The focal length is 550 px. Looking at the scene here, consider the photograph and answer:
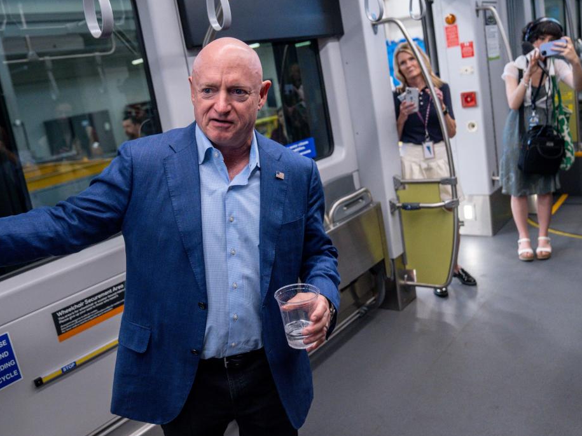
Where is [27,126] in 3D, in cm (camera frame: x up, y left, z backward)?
(39, 112, -226)

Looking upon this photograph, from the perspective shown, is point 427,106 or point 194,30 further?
point 427,106

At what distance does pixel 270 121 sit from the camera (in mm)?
3537

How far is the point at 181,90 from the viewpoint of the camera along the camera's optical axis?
2.65 m

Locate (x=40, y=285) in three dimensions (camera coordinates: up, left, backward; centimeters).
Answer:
(-27, 100, -215)

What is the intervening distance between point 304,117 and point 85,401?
223 cm

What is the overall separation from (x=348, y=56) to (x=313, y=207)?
224 centimetres

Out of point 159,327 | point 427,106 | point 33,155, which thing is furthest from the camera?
point 427,106

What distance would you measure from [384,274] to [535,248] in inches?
68.3

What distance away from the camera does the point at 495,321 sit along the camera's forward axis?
3.76 meters

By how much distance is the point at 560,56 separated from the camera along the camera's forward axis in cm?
408

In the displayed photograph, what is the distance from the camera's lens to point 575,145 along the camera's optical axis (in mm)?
5952

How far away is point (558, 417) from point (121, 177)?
236cm

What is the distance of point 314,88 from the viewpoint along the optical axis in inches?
148

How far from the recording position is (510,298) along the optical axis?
4068 mm

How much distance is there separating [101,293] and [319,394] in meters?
1.42

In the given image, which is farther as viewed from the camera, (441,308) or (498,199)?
(498,199)

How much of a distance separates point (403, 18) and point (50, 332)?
650 centimetres

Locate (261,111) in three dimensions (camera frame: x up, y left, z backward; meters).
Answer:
(0.69, 0.19, -3.50)

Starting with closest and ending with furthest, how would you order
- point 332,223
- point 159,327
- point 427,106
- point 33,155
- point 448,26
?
point 159,327 < point 33,155 < point 332,223 < point 427,106 < point 448,26

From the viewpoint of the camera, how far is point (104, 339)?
7.99 ft

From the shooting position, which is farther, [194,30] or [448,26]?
[448,26]

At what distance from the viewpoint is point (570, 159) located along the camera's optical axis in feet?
15.4
